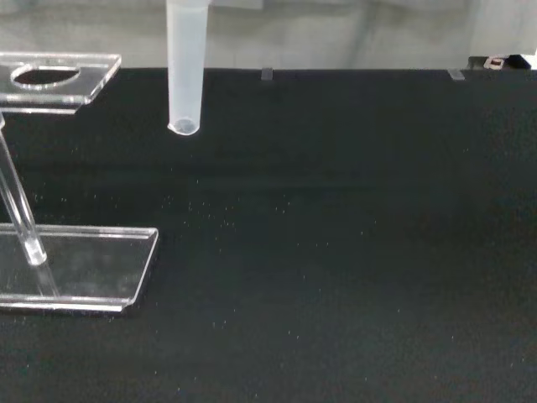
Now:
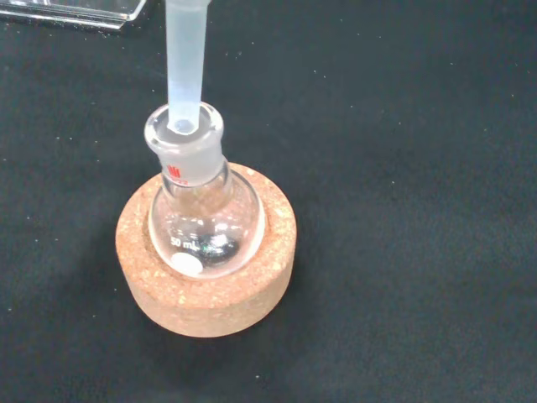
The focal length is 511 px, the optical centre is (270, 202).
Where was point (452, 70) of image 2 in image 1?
[401, 323]
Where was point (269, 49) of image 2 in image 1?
[249, 316]
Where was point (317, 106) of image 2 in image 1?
[294, 373]
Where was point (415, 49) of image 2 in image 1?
[369, 303]
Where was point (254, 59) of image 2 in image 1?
[237, 328]
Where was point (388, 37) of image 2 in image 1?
[345, 293]
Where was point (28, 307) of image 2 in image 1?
out of view
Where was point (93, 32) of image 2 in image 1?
[99, 317]
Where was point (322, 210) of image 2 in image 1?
out of view
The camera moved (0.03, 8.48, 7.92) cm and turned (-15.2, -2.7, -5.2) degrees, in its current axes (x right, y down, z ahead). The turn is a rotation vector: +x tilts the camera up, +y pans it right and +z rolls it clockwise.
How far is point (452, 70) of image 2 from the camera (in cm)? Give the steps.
Same point in image 1: (401, 323)
Lens distortion: small
Corrected for the turn = (401, 323) rotated by (15.2, 2.7, 5.2) degrees = (418, 198)
Shift in y = 198 − 70 = 128 px
Pixels from centre = 198 − 202 = -4 px
Depth = (focal length × move down − pixels from centre × move ahead) / shift = (511 × 8.48 − (-4) × 7.92) / 128 = (4333.28 − (-31.68)) / 128 = 4364.96 / 128 = 34.1 cm
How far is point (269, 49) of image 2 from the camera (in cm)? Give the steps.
Same point in image 1: (249, 316)
Lens distortion: small
Corrected for the turn = (249, 316) rotated by (15.2, 2.7, 5.2) degrees = (269, 177)
Shift in y = 177 − 49 = 128 px
Pixels from centre = 177 − 202 = -25 px
Depth = (focal length × move down − pixels from centre × move ahead) / shift = (511 × 8.48 − (-25) × 7.92) / 128 = (4333.28 − (-198)) / 128 = 4531.28 / 128 = 35.4 cm
